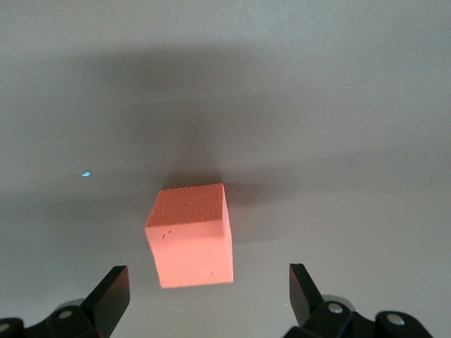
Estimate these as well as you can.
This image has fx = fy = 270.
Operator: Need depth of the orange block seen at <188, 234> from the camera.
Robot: 8 in
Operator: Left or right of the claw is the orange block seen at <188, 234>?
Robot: Left
